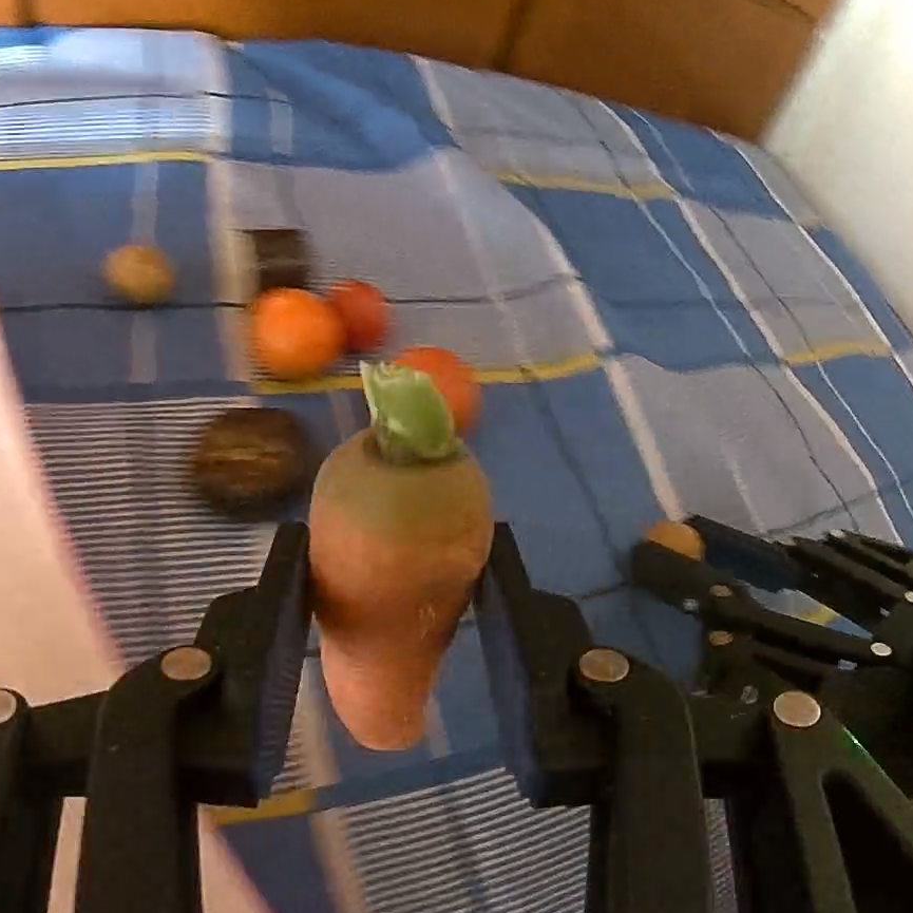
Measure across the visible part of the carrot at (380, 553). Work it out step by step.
Actual span ≈ 2.9 cm
Opposite edges: (308, 527), (474, 587)
Apparent span = √((474 − 308)² + (587 − 527)²) = 177 px
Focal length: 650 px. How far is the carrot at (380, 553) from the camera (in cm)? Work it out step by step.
Distance from the camera = focal length × actual span ÷ apparent span = 650 × 2.9 ÷ 177 = 10.6 cm
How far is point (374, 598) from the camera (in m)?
0.100
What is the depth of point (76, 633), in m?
0.170
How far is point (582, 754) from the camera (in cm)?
6.5
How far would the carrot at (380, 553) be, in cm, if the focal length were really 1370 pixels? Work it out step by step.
Distance from the camera = focal length × actual span ÷ apparent span = 1370 × 2.9 ÷ 177 = 22.4 cm
